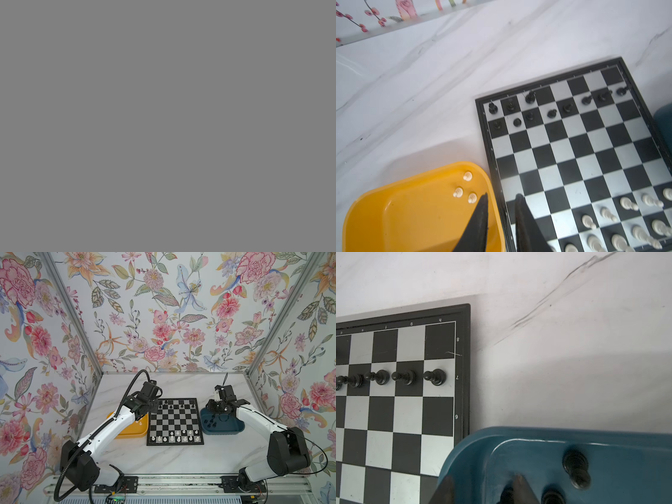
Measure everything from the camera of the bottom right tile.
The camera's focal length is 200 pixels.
Q: How far would my fingertips travel in a straight line to get to the dark blue tray located at (637, 497)?
A: Roughly 0.142m.
